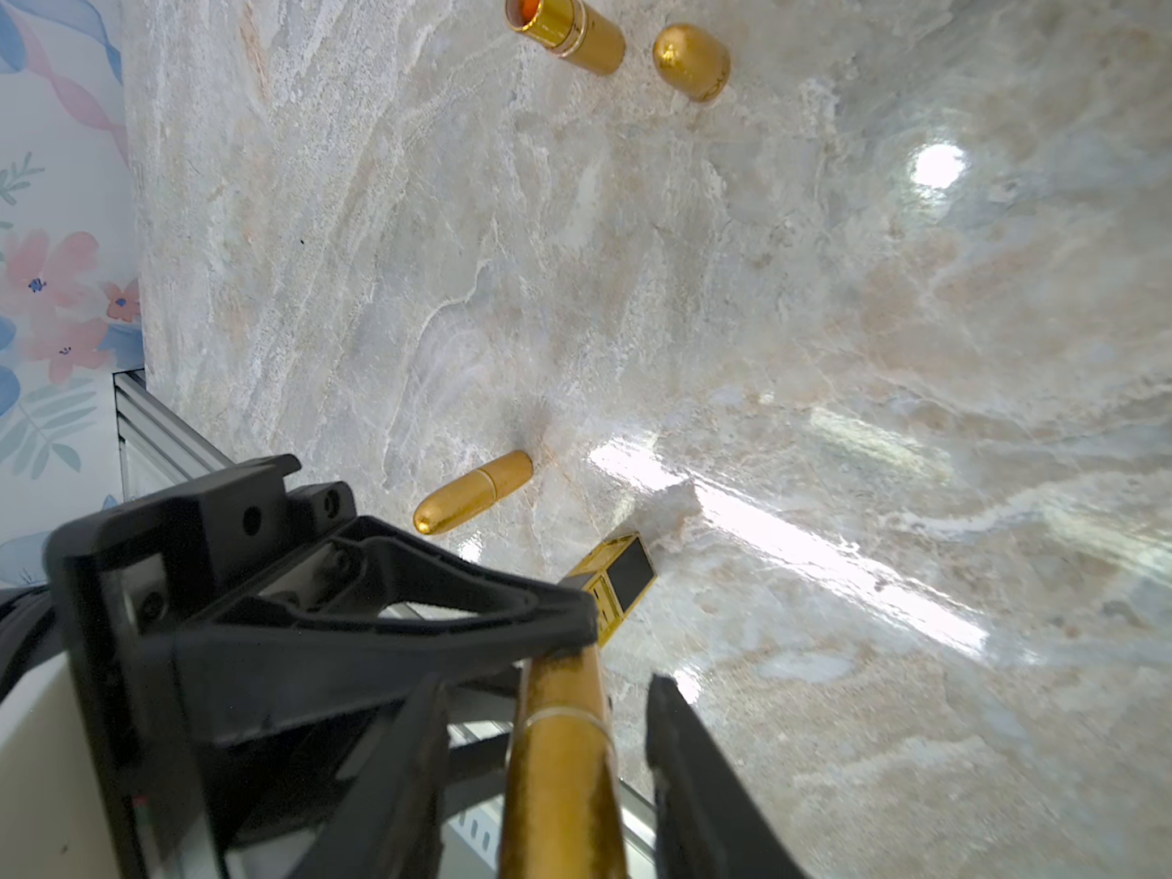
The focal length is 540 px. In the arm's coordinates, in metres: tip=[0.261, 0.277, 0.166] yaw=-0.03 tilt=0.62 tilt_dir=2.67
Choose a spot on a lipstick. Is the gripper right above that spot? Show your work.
Lipstick: pixel (558, 774)
Going straight down, the gripper lands at: (766, 456)
Offset right in the image ≈ 0.008 m, after correcting for the viewing angle (in raw pixels, the point is left of the landing spot)
Offset up in the image ≈ 0.001 m
Image right, in the arm's axes = (cos(yaw), sin(yaw)) = (cos(-0.03), sin(-0.03)) = (1.000, -0.030)
Image up, in the arm's axes = (-sin(yaw), cos(yaw)) = (0.030, 1.000)
Move = offset right × image right + offset up × image up = 0.008 × (1.000, -0.030) + 0.001 × (0.030, 1.000) = (0.008, 0.001) m
Goal = tip + move = (0.261, 0.277) + (0.008, 0.001) = (0.269, 0.278) m
Length of the move = √(0.008² + 0.001²) = 0.008 m
Lined up (within 0.02 m)? 0.008 < 0.02, so yes
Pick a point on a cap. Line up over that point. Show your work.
Cap: pixel (692, 62)
Going straight down, the gripper lands at: (766, 456)
Offset right in the image ≈ -0.028 m
Offset up in the image ≈ 0.133 m
Image right, in the arm's axes = (cos(yaw), sin(yaw)) = (cos(-0.03), sin(-0.03)) = (1.000, -0.030)
Image up, in the arm's axes = (-sin(yaw), cos(yaw)) = (0.030, 1.000)
Move = offset right × image right + offset up × image up = -0.028 × (1.000, -0.030) + 0.133 × (0.030, 1.000) = (-0.024, 0.134) m
Goal = tip + move = (0.261, 0.277) + (-0.024, 0.134) = (0.237, 0.411) m
Length of the move = √((-0.024)² + 0.134²) = 0.136 m
Lined up already (within 0.02 m)? 0.136 ≥ 0.02, so no
